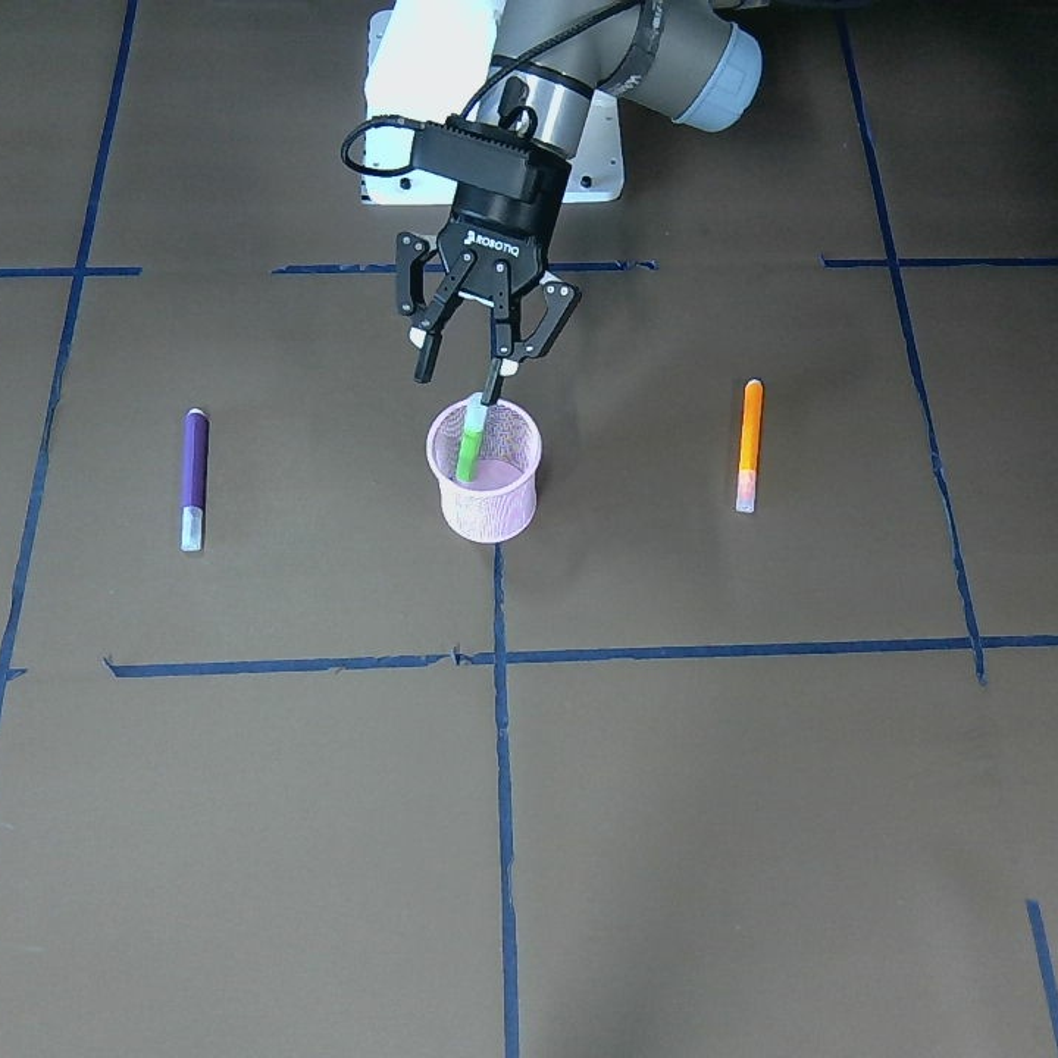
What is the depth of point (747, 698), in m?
0.83
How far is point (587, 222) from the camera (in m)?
1.02
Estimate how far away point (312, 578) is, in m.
0.85
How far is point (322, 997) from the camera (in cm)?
72.6
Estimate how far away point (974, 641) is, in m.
0.85
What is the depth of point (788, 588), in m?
0.88
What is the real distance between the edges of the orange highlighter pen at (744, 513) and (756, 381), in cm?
13.1
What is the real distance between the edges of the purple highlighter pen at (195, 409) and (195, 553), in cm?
13.3
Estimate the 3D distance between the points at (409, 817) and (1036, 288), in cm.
78.7
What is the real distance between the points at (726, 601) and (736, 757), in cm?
13.4
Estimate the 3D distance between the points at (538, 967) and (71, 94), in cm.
97.9
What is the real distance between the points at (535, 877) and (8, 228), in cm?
79.6
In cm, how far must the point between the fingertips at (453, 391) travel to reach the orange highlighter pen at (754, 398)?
31.2
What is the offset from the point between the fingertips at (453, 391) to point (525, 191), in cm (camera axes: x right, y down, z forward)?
5.7, -12.7, -6.8
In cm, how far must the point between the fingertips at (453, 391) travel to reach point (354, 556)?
19.0
